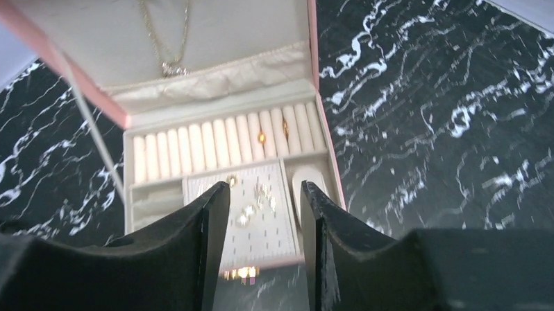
The box lid — depth? Tell me briefly.
The box lid sits about 236 mm away.
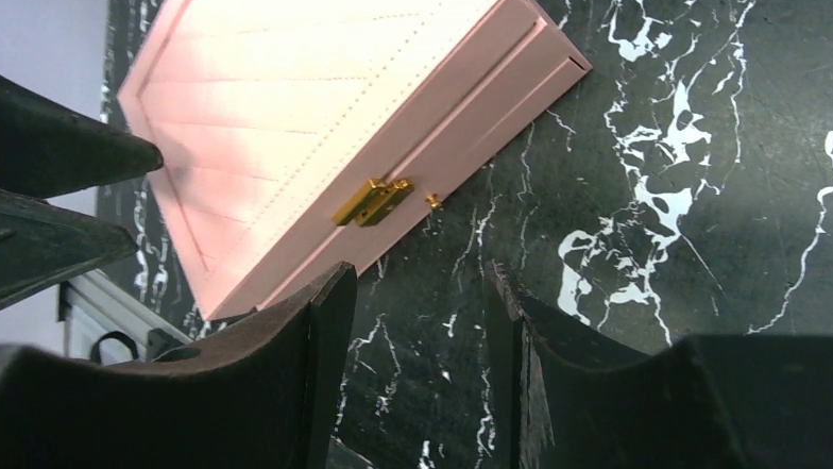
The box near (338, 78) — depth? Tell me briefly.
The box sits about 198 mm away.
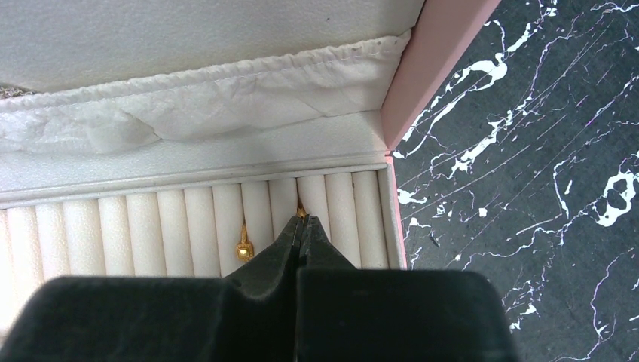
The gold stud near (245, 246) — depth? Tell me briefly.
The gold stud near (245, 246) sits about 152 mm away.
